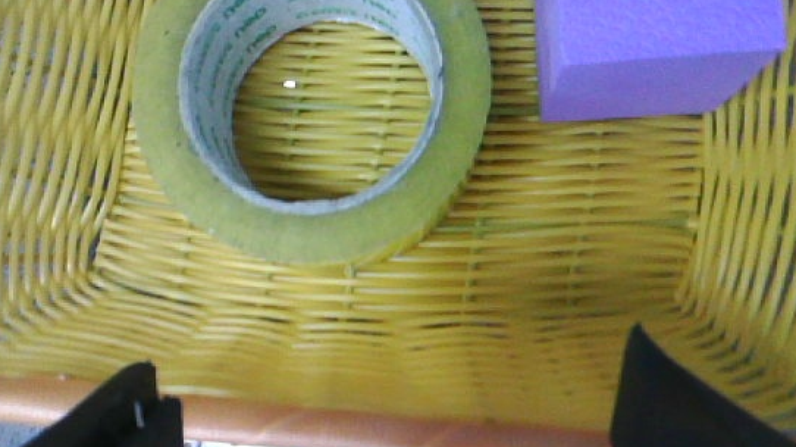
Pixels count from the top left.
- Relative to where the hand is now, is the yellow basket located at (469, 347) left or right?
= right
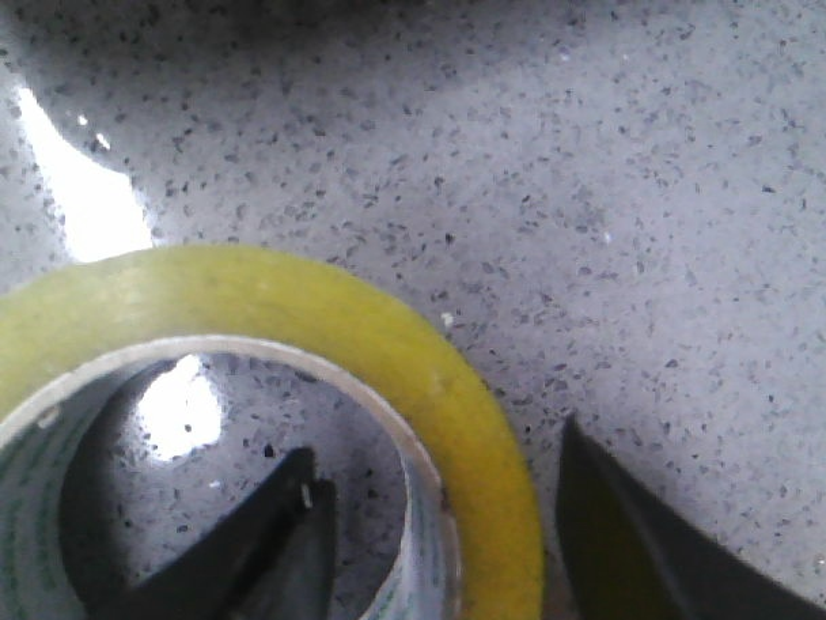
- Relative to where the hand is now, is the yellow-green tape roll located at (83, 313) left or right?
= left
